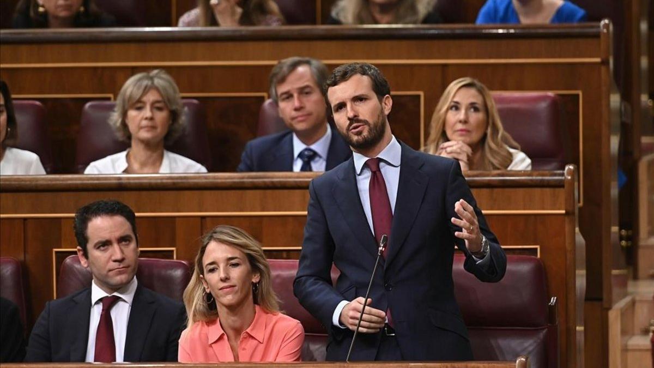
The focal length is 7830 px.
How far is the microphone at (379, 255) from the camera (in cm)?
2123.0
